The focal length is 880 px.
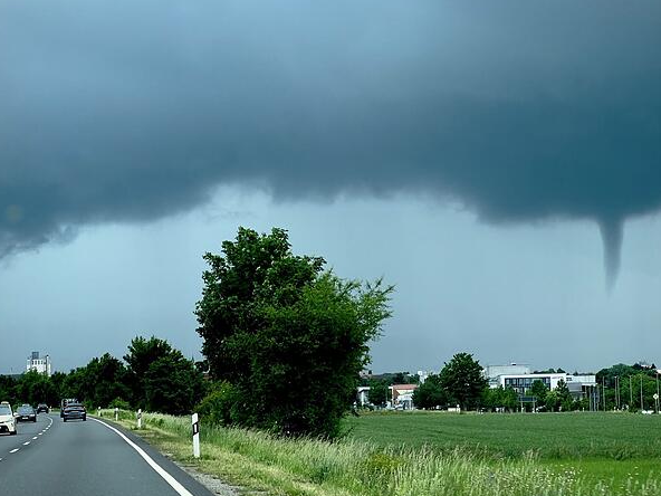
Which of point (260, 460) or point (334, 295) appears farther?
point (334, 295)

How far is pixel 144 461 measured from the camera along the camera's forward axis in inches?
973

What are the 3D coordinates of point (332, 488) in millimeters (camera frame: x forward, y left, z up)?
(15804, -30, -4336)

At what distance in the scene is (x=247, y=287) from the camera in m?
53.0

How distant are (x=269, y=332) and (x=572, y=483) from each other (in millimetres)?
21188

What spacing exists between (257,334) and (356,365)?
4.17 meters

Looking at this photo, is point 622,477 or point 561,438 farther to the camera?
point 561,438

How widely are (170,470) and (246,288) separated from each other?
3160 centimetres

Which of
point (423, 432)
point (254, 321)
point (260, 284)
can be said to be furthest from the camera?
point (423, 432)

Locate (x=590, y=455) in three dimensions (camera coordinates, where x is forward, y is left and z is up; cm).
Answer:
(3919, -1164, -930)

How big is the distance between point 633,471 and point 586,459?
27.2 feet

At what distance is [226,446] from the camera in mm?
29398

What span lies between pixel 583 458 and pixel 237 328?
1838 centimetres

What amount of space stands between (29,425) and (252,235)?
94.8 feet

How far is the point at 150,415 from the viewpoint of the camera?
7074cm

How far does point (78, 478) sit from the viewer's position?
63.2ft

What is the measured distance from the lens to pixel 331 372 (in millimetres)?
34544

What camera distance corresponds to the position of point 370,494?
15.1 m

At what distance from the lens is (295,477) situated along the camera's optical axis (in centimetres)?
1813

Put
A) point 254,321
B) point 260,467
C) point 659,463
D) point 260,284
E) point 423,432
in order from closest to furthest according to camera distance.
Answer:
1. point 260,467
2. point 659,463
3. point 254,321
4. point 260,284
5. point 423,432

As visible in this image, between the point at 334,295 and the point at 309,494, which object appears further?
the point at 334,295

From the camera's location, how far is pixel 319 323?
33.6 metres

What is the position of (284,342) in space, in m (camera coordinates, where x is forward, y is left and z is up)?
(33.50, 1.76, -3.60)
